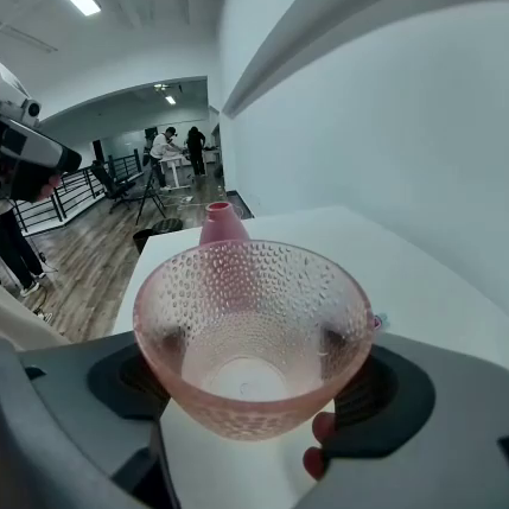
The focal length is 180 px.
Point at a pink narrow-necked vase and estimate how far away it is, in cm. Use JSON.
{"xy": [222, 222], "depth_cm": 17.4}
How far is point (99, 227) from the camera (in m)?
2.477
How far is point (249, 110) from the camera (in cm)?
165.6
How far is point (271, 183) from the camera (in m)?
1.429
